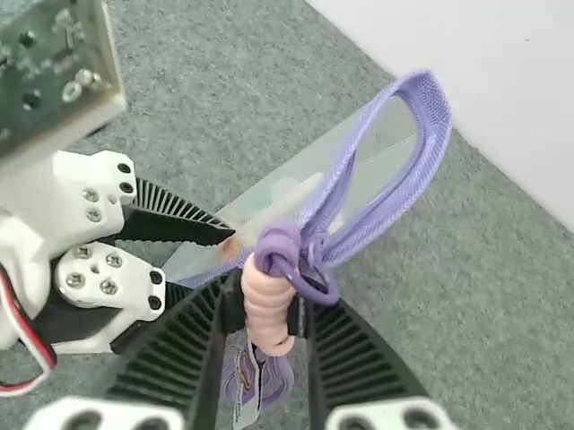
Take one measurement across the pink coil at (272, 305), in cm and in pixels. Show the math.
True size ≈ 1.4 cm
Opposite edges: (244, 305), (289, 305)
Apparent size = 289 − 244 = 45 px
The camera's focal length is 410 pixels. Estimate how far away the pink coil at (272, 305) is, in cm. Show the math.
Distance from the camera = focal length × true size / apparent size = 410 × 1.4 / 45 = 12.8 cm
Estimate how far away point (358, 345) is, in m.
0.096
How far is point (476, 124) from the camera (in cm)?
49.5
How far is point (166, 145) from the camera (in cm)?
35.8
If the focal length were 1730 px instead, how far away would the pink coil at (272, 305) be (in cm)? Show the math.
Distance from the camera = focal length × true size / apparent size = 1730 × 1.4 / 45 = 53.8 cm
